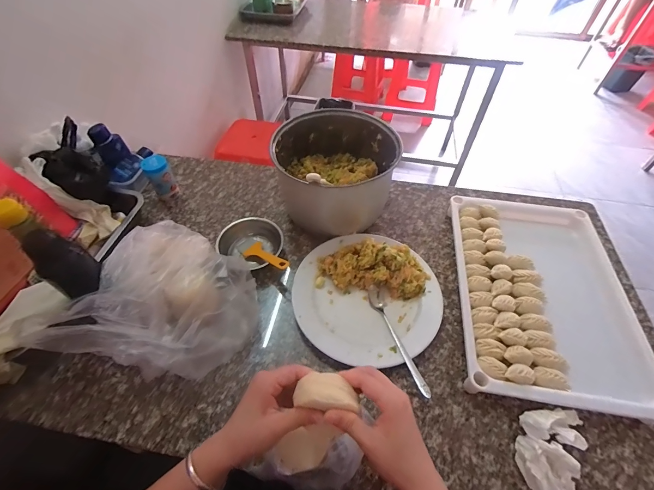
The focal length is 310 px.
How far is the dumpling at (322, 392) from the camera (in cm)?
32.7
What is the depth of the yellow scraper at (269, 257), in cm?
56.9
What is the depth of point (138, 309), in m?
0.437
